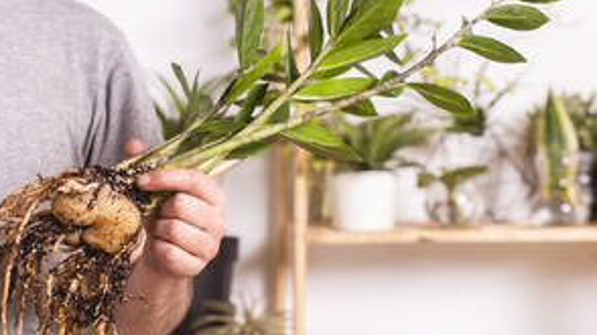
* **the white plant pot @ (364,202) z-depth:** 2.3m
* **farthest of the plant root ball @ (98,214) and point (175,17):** point (175,17)
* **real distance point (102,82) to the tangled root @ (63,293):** 0.4m
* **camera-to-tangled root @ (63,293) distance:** 1.3m
